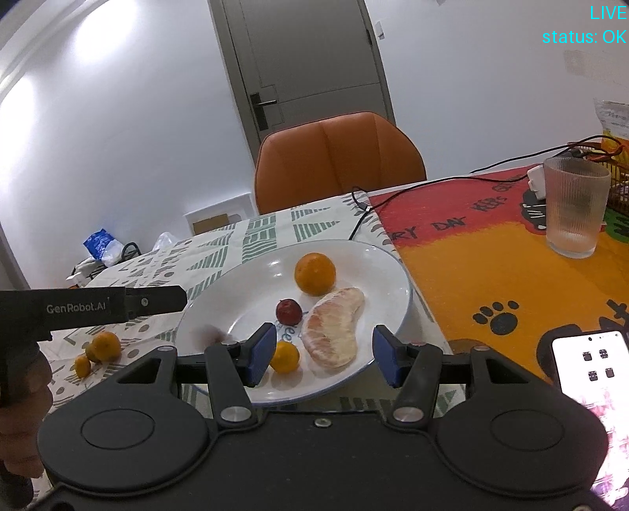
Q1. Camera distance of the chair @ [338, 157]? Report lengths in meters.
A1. 0.817

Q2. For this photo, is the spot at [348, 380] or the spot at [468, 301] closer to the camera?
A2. spot at [348, 380]

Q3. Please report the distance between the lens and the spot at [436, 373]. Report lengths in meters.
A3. 0.073

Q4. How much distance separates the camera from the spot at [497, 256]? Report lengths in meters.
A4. 0.289

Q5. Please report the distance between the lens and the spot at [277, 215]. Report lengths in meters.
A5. 0.563

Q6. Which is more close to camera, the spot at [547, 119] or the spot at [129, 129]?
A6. spot at [547, 119]

